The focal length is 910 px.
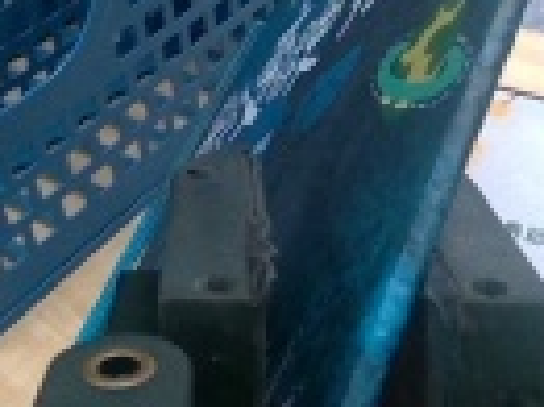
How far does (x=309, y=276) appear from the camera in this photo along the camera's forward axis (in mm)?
98

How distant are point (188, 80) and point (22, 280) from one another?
0.118m

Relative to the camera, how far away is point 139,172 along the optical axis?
40.8 centimetres

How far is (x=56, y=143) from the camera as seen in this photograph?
14.30 inches

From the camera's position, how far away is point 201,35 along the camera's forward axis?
411mm

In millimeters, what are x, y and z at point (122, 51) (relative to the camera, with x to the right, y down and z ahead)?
(-63, -64, 377)

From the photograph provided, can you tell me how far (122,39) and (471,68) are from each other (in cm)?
30.8

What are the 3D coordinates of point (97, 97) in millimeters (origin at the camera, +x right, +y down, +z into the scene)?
(-72, -44, 370)

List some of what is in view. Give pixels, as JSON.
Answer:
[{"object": "blue picture book", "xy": [400, 72]}]

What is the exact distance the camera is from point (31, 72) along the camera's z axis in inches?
17.55

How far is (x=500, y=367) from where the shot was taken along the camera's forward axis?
0.076 meters

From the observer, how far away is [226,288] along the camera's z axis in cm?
7.9

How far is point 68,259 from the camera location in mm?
388
